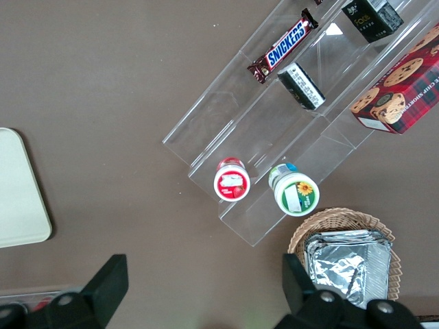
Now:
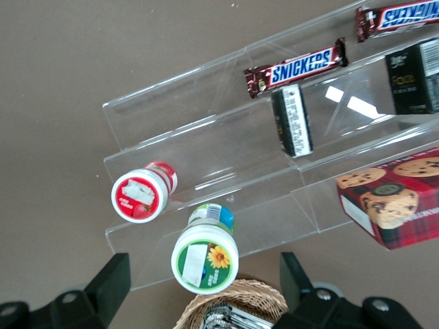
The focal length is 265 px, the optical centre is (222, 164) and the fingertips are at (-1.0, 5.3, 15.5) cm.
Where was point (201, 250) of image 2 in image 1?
[293, 189]
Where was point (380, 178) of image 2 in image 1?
[377, 94]
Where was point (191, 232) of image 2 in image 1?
[280, 183]
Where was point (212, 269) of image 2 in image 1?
[304, 196]
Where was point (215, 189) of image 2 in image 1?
[272, 157]
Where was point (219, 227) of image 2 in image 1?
[294, 172]
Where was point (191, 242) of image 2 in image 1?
[284, 188]
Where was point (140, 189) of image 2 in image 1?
[231, 178]
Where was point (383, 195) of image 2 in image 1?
[383, 104]
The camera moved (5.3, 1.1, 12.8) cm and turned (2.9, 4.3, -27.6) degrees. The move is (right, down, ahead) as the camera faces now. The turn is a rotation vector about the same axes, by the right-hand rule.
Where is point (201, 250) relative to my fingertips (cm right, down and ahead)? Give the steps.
Same point in image 1: (293, 189)
Lens distortion: small
With the camera's turn undone = (293, 189) rotated by (-2.9, -4.3, 27.6) degrees = (251, 227)
Shift in x = 251 − 201 = 50 px
Pixels from centre = 251 − 222 = 29 px
Depth = (focal length × move right − pixels from centre × move ahead) / shift = (265 × 5.3 − 29 × 12.8) / 50 = (1404.5 − 371.2) / 50 = 1033.3 / 50 = 20.7 cm
Right of the camera = (x − centre x) × depth / focal length = (201 − 222) × 20.7 / 265 = -1.6 cm
Down from the camera = (y − centre y) × depth / focal length = (250 − 164) × 20.7 / 265 = 6.7 cm
Offset = (right, down, depth) − fingertips = (-1.6, 6.7, 20.7) − (-1.0, 5.3, 15.5) = (-0.6, 1.4, 5.2) cm
Between the fingers? no
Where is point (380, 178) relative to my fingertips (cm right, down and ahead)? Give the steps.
Same point in image 1: (377, 94)
Lens distortion: small, but the shift is too small to rely on once the turn is undone
Depth ≈ 23.9 cm
Right of the camera ≈ 14.4 cm
Down from the camera ≈ 1.2 cm
Offset = (right, down, depth) − fingertips = (14.4, 1.2, 23.9) − (-1.0, 5.3, 15.5) = (15.4, -4.1, 8.4) cm
Between the fingers? no
